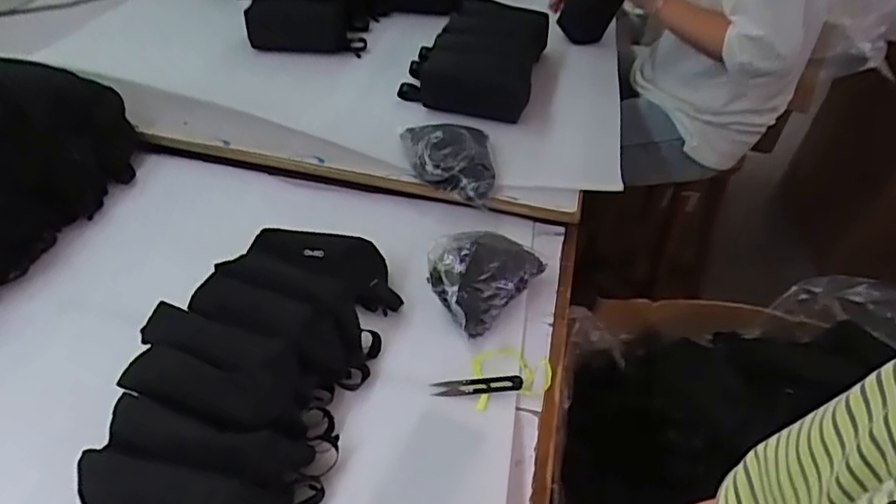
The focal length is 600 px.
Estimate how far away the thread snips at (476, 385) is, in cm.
68.9
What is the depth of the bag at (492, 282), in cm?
77.7
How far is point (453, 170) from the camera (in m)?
0.875
